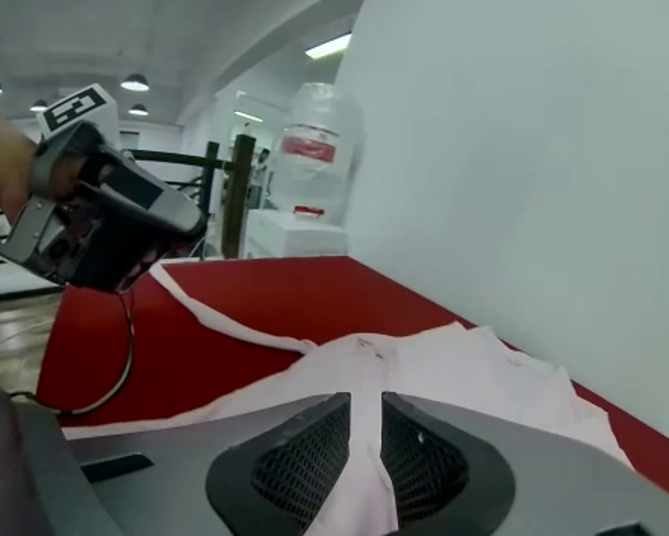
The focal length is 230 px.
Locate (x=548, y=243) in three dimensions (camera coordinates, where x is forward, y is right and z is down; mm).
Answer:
(411, 507, -69)

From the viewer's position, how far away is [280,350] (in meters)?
0.30

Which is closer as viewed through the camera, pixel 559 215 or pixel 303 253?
pixel 559 215

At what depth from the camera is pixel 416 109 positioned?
0.65 m

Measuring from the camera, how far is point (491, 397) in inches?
10.71

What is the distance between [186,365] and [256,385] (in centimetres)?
9.3

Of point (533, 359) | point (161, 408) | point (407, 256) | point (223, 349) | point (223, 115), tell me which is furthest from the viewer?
point (223, 115)

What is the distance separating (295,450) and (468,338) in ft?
1.56

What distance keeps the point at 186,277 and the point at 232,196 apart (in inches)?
69.55

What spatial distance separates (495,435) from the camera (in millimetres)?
53

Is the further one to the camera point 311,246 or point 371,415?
point 311,246

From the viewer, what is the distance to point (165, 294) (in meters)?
0.35

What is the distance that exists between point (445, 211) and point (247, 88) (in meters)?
4.15

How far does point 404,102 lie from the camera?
26.83 inches

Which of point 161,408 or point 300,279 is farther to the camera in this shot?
point 300,279

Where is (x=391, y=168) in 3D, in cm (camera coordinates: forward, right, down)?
(73.6, 18.8, -34.1)

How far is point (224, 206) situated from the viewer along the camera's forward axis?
6.544 feet

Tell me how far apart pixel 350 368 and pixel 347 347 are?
0.04m

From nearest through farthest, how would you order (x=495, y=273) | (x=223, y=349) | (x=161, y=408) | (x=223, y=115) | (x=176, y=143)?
(x=161, y=408)
(x=223, y=349)
(x=495, y=273)
(x=223, y=115)
(x=176, y=143)

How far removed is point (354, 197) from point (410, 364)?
69.1cm

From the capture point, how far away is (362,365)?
0.970 feet

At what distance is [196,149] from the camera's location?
3626 millimetres

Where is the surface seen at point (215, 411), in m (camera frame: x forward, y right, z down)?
(0.182, -0.115, 0.131)
